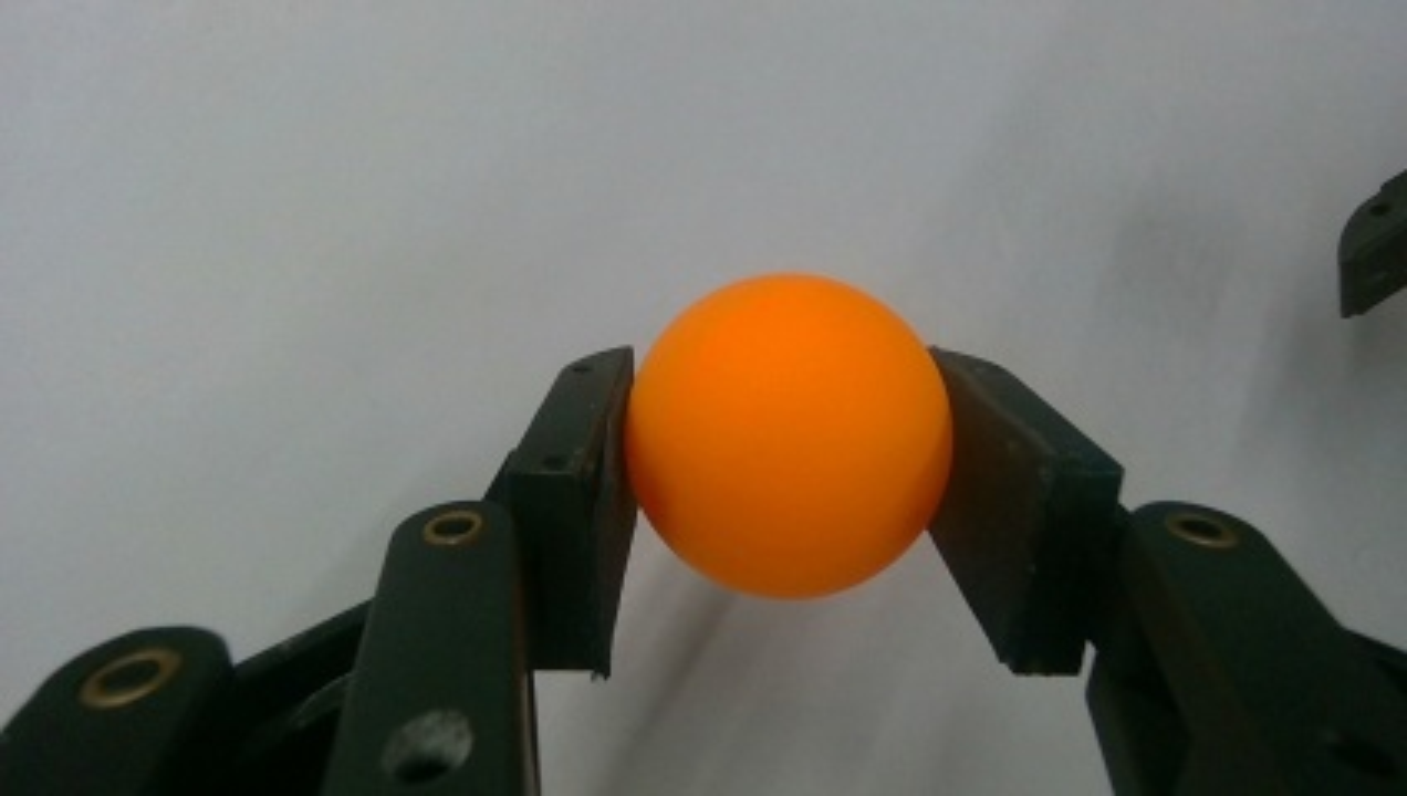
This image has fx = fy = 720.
Planning a pinch grasp on the orange ball at 788,422: how wide is it? Report lengths in meters. 0.040 metres.
How far from the camera would you say the orange ball at 788,422 is? Report lengths in meters. 0.081 metres.
